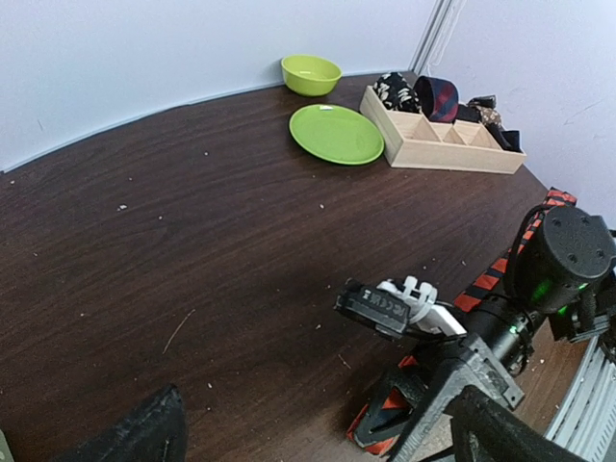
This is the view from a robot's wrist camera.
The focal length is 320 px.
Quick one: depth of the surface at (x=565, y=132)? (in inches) 22.0 in.
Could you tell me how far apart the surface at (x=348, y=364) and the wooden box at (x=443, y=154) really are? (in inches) 14.4 in.
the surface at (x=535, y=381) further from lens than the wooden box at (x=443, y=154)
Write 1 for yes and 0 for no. 0
